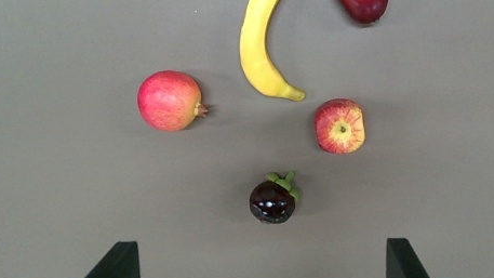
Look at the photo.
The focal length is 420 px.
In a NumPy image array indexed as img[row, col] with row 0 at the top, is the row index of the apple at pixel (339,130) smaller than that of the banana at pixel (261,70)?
no
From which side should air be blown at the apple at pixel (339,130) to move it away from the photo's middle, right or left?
left
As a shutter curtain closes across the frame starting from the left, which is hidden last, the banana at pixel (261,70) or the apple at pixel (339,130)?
the apple
